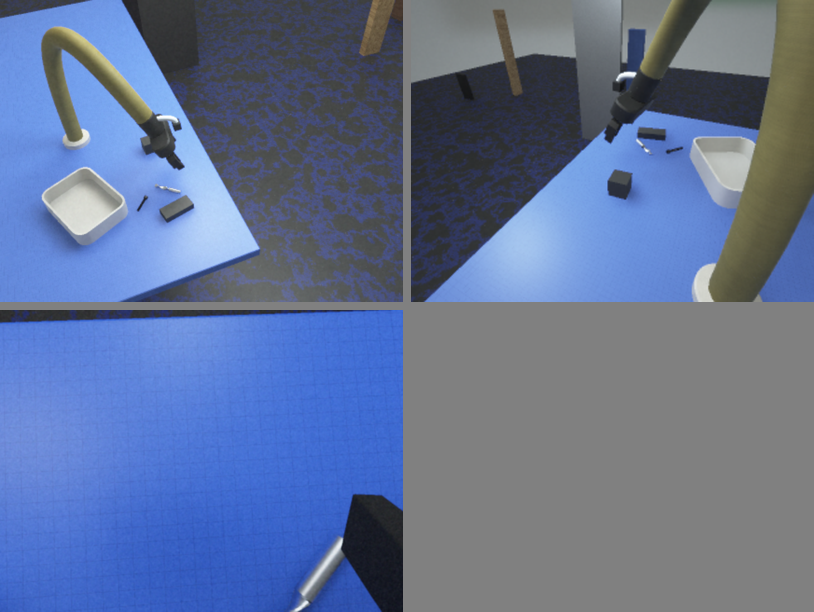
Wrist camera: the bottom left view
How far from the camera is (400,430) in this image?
18.4 cm

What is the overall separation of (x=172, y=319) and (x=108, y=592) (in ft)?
0.507

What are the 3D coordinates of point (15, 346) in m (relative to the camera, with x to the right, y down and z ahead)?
(-0.103, -0.063, 0.184)

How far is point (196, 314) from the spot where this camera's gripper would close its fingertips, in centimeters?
96.4

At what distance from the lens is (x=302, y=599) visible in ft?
0.548

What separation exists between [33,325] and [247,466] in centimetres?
14.3

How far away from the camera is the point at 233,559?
0.581ft

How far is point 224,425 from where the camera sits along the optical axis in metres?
0.183

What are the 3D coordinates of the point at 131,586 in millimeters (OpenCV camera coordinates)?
(-37, 67, 175)

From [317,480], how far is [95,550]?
128mm

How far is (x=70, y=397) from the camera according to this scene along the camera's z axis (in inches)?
7.17

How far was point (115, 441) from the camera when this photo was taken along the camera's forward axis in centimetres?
18.1

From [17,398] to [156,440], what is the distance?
79mm

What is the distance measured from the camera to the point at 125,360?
18.4 cm

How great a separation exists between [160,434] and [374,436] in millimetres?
122

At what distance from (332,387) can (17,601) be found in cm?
20.7

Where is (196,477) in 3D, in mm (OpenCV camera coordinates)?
(-3, 9, 180)

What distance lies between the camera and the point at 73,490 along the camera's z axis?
178mm

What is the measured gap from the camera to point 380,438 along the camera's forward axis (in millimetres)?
184
